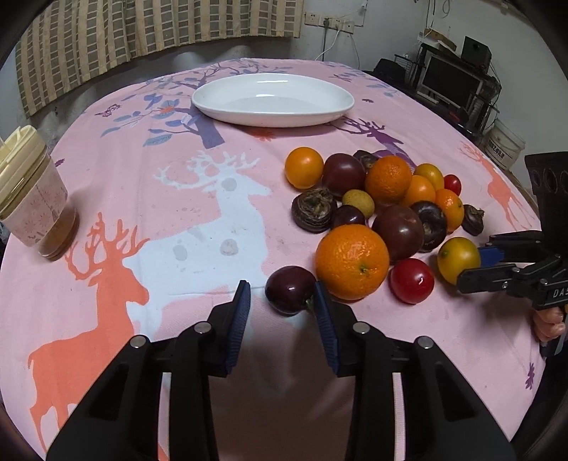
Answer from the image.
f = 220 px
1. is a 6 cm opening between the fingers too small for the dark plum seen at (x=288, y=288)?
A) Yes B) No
B)
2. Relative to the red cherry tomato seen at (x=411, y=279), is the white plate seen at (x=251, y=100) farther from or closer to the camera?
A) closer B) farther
B)
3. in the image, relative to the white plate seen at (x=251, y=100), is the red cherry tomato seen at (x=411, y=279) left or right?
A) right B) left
A)
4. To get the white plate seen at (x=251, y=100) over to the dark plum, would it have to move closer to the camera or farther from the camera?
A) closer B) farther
A)
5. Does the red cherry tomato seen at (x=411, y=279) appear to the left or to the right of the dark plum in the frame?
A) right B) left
A)
